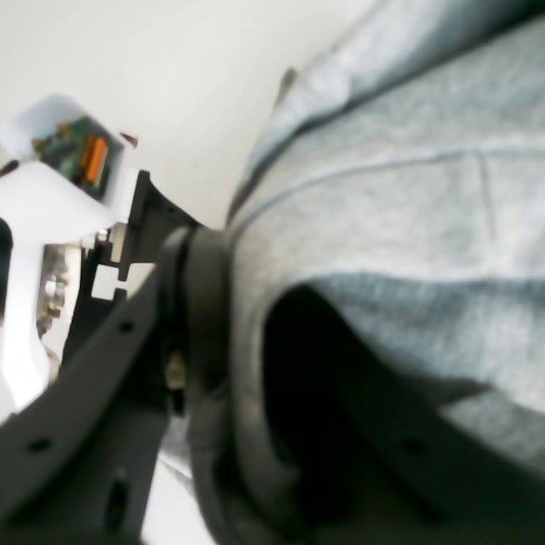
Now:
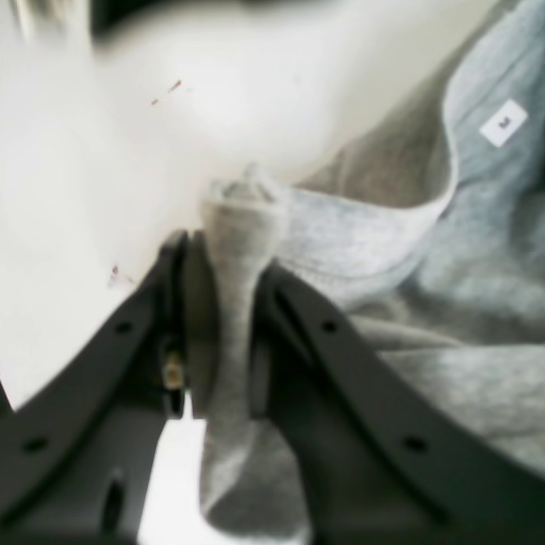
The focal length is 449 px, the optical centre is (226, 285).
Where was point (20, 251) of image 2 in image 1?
out of view
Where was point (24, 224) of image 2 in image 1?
out of view
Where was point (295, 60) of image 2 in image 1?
[187, 145]
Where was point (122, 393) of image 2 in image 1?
on the gripper
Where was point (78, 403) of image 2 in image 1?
on the gripper
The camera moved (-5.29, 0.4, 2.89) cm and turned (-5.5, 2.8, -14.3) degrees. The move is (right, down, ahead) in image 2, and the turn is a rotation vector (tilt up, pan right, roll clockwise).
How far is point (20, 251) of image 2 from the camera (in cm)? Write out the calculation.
Match in image 1: out of view, so can't triangulate
Depth ≈ 29.8 cm
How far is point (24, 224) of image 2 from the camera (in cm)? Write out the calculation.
Match in image 1: out of view, so can't triangulate
Depth ≈ 30.2 cm
